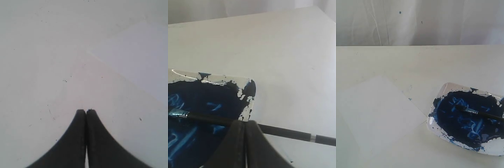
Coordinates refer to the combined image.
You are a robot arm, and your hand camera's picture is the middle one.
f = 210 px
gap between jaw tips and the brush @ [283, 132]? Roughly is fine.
20 cm.

